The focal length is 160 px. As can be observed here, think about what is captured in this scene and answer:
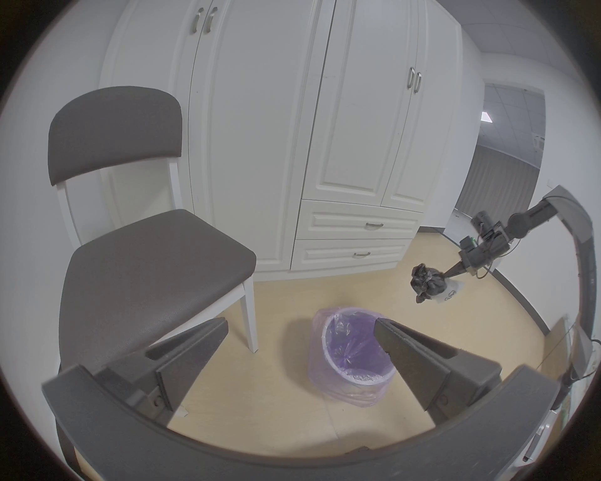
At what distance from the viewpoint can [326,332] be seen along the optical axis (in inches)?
15.76

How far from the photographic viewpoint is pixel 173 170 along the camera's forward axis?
1.281 feet

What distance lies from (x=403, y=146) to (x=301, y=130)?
18.44 inches

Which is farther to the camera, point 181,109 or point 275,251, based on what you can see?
point 275,251

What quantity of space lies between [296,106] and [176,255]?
20.89 inches

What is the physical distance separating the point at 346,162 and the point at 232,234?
0.53 m

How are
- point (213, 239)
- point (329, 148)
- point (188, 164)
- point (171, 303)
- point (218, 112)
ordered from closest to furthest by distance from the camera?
point (171, 303) < point (213, 239) < point (218, 112) < point (188, 164) < point (329, 148)

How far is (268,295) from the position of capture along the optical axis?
0.75 m

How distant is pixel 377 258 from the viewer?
0.94 m

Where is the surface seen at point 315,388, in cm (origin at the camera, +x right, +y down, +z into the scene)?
(5.3, 49.6, 42.5)

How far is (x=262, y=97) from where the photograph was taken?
0.39 metres

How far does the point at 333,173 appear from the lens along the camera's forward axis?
0.58 meters

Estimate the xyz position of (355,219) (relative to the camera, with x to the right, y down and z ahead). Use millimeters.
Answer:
(256, -100, 728)

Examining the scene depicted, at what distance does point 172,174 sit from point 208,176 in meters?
0.12

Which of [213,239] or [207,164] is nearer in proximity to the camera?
[213,239]

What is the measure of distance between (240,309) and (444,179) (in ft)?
7.69

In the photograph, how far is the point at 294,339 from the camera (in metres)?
0.58

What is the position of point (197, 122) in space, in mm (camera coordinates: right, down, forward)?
(-311, -360, 373)

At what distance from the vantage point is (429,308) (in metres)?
0.77

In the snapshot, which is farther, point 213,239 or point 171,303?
point 213,239

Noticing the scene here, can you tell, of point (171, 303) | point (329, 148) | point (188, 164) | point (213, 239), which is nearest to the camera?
point (171, 303)

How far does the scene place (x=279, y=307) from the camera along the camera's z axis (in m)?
0.70

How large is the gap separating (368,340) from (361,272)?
58.4 centimetres
